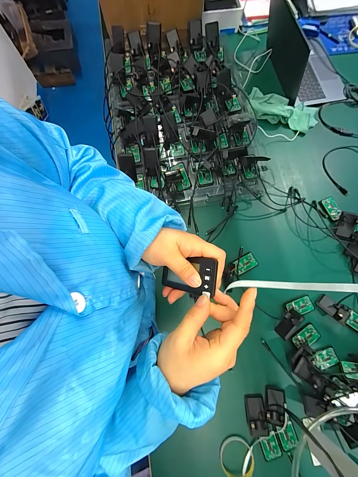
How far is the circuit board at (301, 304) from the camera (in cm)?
60.8
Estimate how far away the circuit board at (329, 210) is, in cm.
68.7
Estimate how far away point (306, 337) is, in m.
0.583
